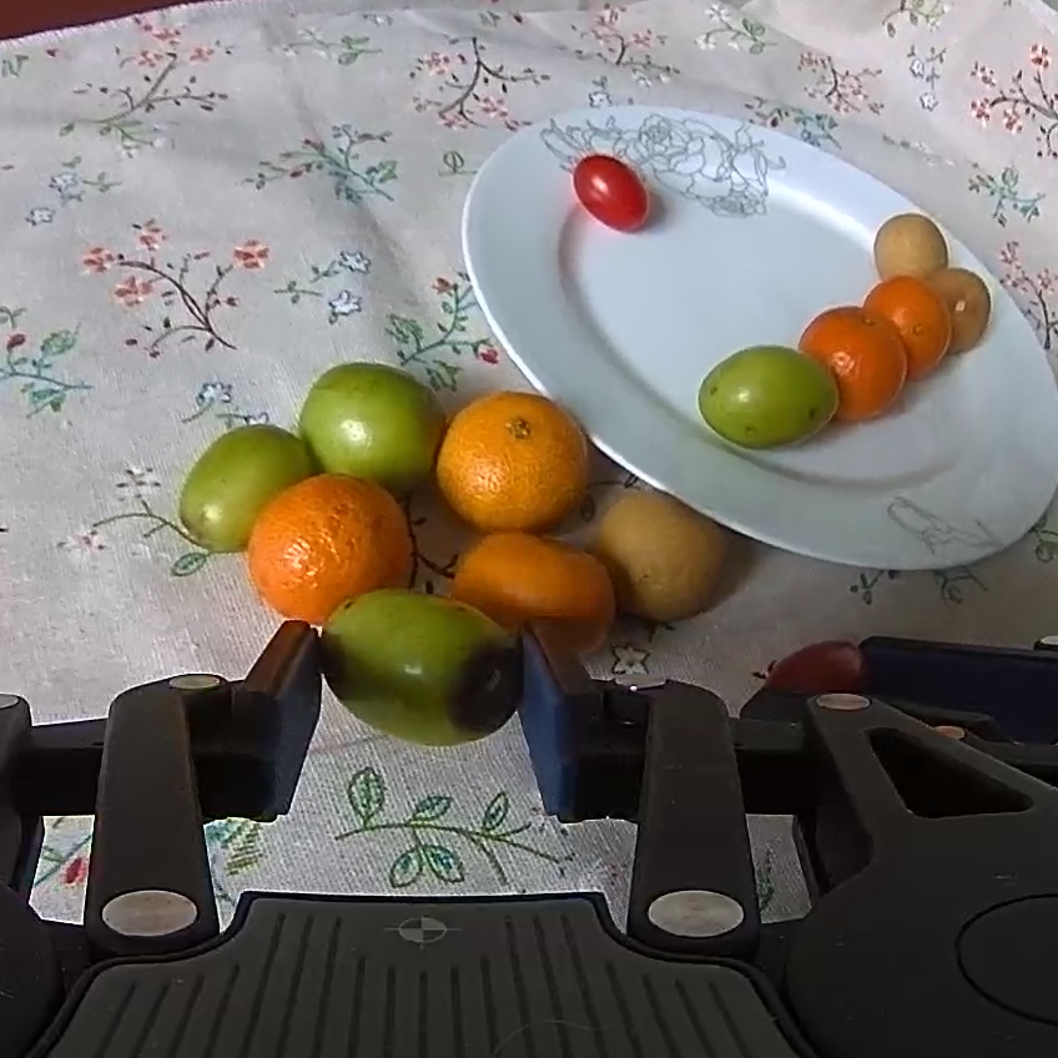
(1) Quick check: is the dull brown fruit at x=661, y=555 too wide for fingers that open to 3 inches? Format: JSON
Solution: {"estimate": false}
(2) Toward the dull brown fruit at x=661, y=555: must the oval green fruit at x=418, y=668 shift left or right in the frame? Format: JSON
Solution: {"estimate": "right"}
